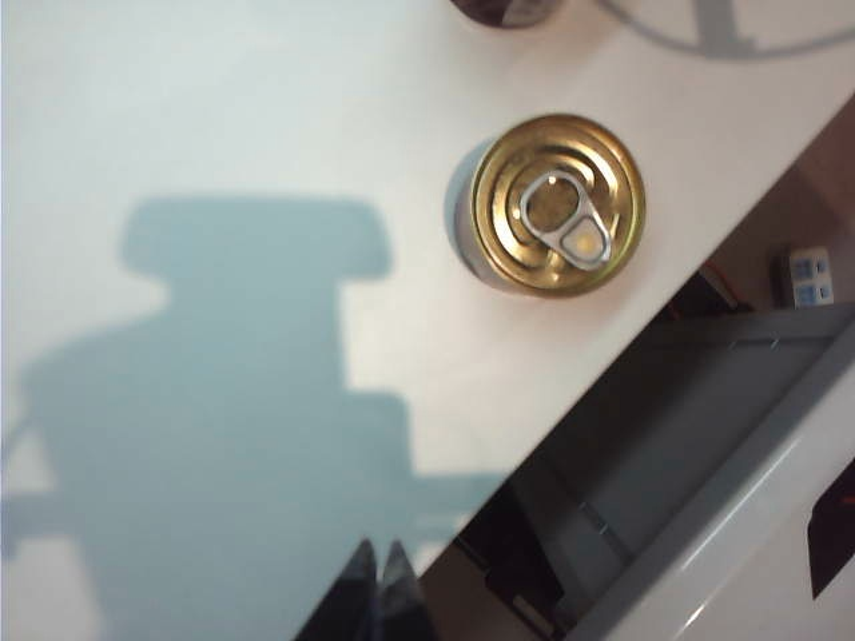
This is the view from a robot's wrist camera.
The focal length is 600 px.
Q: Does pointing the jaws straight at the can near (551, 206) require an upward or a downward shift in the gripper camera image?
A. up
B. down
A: A. up
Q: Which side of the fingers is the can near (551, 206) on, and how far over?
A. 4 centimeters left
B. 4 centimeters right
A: B. 4 centimeters right
